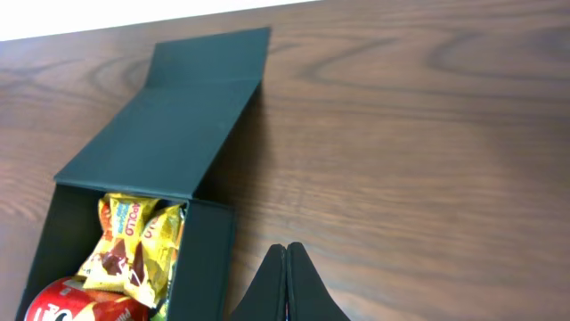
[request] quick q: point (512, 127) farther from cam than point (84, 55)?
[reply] no
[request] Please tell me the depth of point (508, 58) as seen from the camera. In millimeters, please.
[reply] Measured from the camera, point (508, 58) is 265 millimetres away.
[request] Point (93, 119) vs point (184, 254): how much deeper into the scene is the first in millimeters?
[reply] The camera's distance to point (93, 119) is greater than its distance to point (184, 254) by 216 millimetres.
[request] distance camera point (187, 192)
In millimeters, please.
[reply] Measured from the camera, point (187, 192) is 255 millimetres away.
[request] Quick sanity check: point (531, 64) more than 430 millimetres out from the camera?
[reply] no
